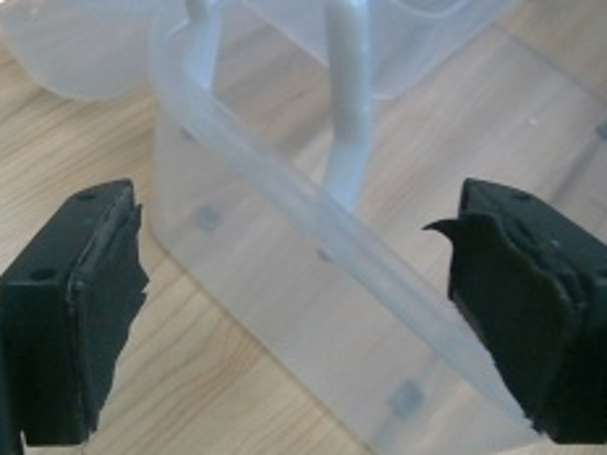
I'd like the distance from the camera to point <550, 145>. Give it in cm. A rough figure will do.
It's about 36 centimeters away.
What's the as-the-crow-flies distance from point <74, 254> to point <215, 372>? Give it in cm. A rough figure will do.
About 16 centimeters apart.
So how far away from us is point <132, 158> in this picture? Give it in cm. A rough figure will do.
That's 27 centimeters.
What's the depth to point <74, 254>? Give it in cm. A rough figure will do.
I'd estimate 8 centimeters.
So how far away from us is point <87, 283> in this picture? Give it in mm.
Roughly 76 millimeters.
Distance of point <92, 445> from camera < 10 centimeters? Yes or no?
no
